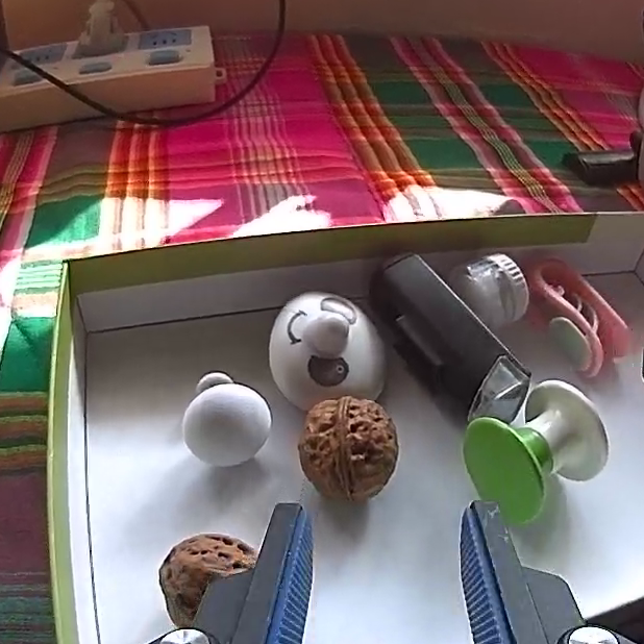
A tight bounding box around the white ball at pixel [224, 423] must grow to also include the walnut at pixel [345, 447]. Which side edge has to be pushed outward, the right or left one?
right
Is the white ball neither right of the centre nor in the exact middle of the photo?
yes
